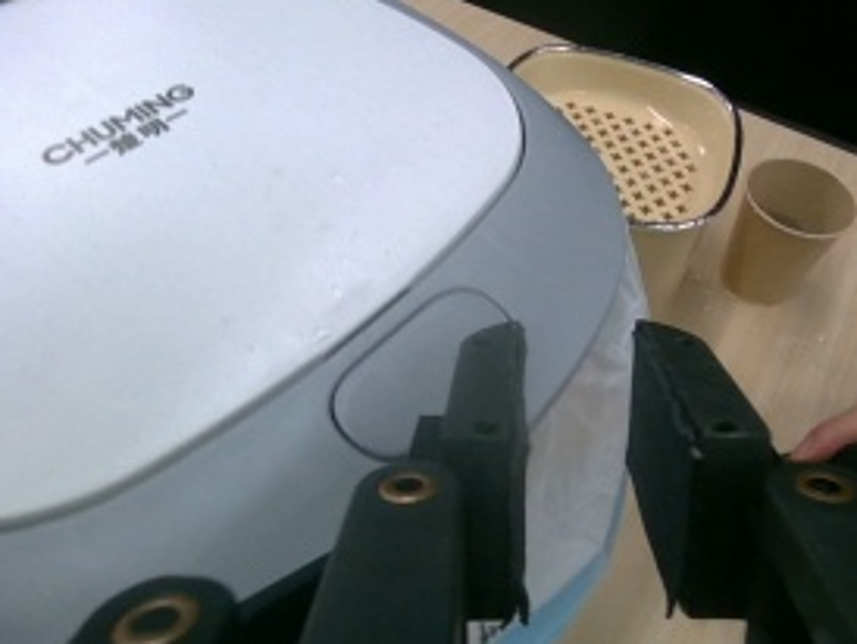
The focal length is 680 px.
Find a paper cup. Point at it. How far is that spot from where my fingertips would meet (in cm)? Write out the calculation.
Where the fingertips would meet: at (571, 383), depth ≈ 11.4 cm
Paper cup: at (796, 211), depth ≈ 46.1 cm
Ahead = object depth − fingertip depth = 46.1 − 11.4 = 34.7 cm
Right of the fingertips ≈ 18.3 cm
Down from the fingertips ≈ -9.4 cm
Total distance = √(ahead² + right² + down²) = √(34.7² + 18.3² + (-9.4)²) = 40.3 cm
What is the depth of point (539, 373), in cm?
13.8
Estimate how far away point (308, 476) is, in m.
0.119
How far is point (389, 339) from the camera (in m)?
0.136
